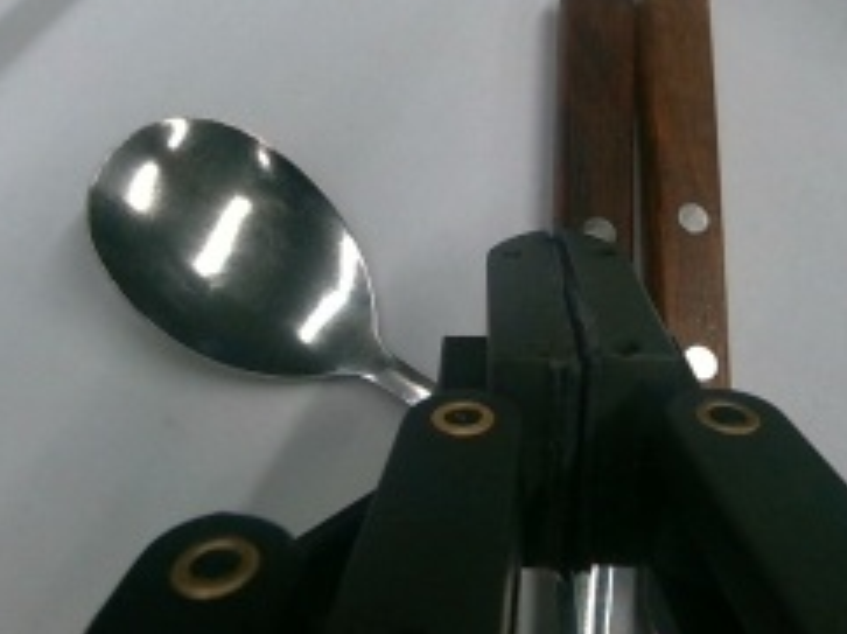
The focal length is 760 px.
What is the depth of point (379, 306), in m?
0.135
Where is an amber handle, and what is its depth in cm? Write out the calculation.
Pixel: (677, 92)
Endpoints: (643, 184), (720, 180)
Size in pixels = sqrt((720 - 643)^2 + (184 - 180)^2) = 77 px
Actual size ≈ 1.5 cm
Distance = focal length * actual size / size in pixels = 760 * 1.5 / 77 = 14.8 cm
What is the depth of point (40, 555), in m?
0.110
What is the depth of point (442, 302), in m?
0.137
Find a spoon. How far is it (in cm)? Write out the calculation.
Pixel: (225, 243)
Endpoints: (211, 356), (325, 196)
Size in pixels = sqrt((325 - 211)^2 + (356 - 196)^2) = 196 px
Actual size ≈ 3.3 cm
Distance = focal length * actual size / size in pixels = 760 * 3.3 / 196 = 12.8 cm
